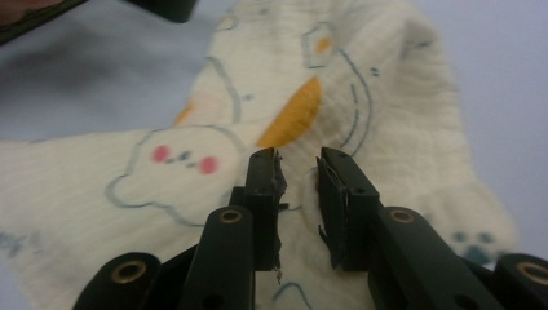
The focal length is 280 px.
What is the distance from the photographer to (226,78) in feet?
0.555

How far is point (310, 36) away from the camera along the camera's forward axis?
17.0 cm

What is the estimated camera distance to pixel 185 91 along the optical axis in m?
0.174

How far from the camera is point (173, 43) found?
7.89 inches

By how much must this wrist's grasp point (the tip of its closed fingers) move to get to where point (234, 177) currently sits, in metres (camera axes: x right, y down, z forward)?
(-0.025, 0.003, 0.003)

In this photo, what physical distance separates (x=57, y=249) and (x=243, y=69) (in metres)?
0.127

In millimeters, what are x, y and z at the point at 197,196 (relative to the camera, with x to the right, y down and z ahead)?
(-31, 17, 113)

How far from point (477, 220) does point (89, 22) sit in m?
0.287

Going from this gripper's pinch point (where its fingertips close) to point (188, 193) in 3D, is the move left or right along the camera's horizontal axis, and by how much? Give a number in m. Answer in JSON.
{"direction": "left", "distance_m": 0.044}

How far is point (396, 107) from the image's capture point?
128 millimetres

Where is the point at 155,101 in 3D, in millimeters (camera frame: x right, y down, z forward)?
(-73, -33, 174)

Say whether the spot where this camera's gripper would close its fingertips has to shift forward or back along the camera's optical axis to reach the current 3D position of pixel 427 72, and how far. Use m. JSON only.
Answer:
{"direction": "forward", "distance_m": 0.024}

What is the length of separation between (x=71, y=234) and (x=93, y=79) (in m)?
0.132

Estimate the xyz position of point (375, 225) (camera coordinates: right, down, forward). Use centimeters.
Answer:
(2.6, 1.8, 7.1)

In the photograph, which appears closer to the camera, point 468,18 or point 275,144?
point 275,144

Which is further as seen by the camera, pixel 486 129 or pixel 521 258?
pixel 486 129

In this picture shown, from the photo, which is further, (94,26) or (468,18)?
(94,26)

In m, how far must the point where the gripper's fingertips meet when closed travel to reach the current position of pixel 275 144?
0.015

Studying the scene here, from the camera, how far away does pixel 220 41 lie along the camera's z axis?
19.0cm

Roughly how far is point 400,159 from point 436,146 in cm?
1.5

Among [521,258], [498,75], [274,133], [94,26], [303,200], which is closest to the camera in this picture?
[521,258]

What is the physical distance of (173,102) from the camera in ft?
0.560

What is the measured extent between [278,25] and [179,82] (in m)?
0.074

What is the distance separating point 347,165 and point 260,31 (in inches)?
5.23

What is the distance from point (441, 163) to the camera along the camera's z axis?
0.104 metres

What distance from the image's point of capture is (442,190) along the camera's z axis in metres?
0.096

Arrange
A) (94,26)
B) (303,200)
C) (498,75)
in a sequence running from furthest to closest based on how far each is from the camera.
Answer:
(94,26), (498,75), (303,200)
